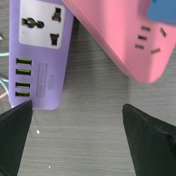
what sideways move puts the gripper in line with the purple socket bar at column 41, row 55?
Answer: 2.9 centimetres left.
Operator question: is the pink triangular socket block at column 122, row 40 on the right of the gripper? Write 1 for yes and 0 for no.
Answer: 1
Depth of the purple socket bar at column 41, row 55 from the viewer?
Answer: 13.1 centimetres.
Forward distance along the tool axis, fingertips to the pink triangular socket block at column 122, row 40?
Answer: 1.5 centimetres.
